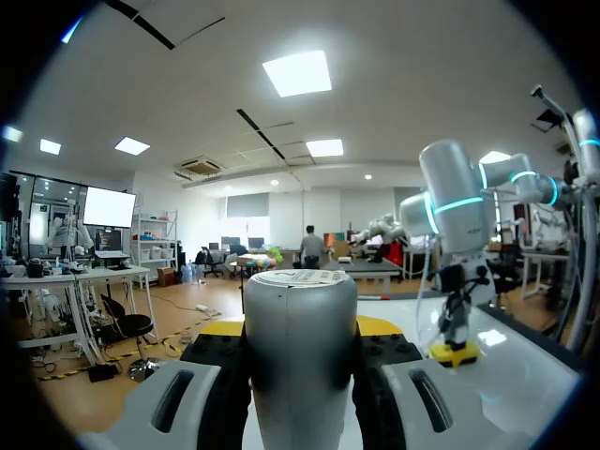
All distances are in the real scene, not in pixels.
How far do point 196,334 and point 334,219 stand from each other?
3.998 m

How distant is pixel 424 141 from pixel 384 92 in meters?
1.457

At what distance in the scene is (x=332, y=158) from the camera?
378.8 centimetres

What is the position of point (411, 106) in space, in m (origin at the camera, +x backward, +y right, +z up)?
(-1.889, 1.356, 1.604)

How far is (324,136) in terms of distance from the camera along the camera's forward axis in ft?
9.529

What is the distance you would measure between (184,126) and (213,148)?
874 millimetres

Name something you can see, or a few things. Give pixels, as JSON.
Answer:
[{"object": "probe", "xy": [300, 347]}]

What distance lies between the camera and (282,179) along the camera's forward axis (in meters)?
4.710

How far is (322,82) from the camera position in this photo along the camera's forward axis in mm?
1606

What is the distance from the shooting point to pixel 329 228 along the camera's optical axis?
4934 mm

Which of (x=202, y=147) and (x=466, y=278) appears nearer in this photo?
(x=466, y=278)

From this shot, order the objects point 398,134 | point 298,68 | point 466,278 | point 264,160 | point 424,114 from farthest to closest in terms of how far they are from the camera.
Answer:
1. point 264,160
2. point 398,134
3. point 424,114
4. point 298,68
5. point 466,278

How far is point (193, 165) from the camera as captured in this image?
11.495 ft

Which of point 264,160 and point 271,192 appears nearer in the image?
point 264,160

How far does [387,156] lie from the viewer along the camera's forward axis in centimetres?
347.5

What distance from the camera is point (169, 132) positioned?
219.7 cm

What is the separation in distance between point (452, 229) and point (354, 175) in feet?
14.600

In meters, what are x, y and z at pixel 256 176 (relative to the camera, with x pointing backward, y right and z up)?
(-4.404, -1.125, 1.288)
